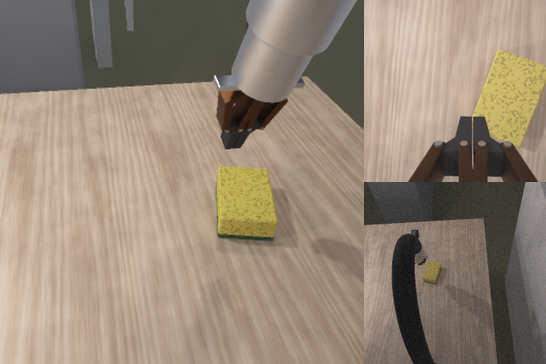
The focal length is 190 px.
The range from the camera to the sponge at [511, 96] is 9.2 inches.
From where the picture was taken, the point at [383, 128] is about 11.9 inches away.
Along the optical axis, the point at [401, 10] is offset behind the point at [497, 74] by 2.0 inches.
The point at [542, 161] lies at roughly 10.5 inches from the camera.
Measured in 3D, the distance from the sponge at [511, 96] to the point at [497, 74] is 1.3 inches.
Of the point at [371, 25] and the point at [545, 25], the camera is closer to the point at [545, 25].
